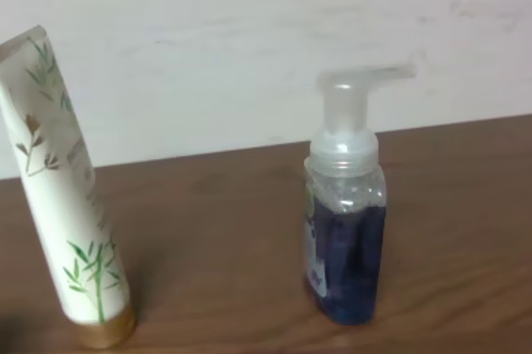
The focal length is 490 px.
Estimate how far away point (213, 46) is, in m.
0.551
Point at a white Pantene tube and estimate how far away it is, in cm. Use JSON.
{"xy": [48, 145], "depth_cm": 26.9}
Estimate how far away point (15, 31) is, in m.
0.535
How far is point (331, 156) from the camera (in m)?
0.293
